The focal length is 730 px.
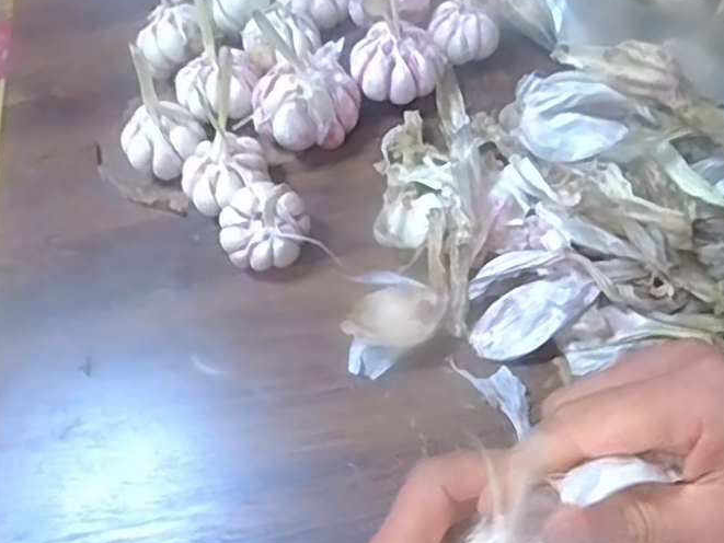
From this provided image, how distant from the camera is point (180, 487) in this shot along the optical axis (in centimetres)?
37.0

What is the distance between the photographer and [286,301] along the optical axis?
42.0 centimetres

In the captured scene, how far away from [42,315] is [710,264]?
373mm

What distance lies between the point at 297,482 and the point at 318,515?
21mm

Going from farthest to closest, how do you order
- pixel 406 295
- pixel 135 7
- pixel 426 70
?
pixel 135 7 → pixel 426 70 → pixel 406 295

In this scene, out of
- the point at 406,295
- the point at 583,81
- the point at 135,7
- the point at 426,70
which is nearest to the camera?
the point at 583,81

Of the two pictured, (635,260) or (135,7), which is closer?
(635,260)

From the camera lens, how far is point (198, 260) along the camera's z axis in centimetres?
44.1

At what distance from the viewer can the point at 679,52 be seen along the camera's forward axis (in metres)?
0.423

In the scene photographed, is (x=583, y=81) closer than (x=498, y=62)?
Yes

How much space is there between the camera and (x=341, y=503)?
1.169 ft

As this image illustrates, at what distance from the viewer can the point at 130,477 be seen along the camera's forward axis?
1.232ft

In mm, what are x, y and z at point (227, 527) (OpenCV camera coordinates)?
(-68, 130, 357)

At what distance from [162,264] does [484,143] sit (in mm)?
203

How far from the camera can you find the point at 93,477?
0.378 meters

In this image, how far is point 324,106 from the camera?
443mm

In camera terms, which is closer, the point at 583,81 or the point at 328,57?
the point at 583,81

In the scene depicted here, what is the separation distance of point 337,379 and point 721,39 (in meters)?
0.288

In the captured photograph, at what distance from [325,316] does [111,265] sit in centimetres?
14.1

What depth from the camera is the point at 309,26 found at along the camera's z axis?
1.606 ft

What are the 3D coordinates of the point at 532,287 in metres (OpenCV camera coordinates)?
(0.088, 0.009, 0.372)

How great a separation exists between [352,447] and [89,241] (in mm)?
218

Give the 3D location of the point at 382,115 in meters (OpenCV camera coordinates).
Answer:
(0.014, -0.097, 0.470)
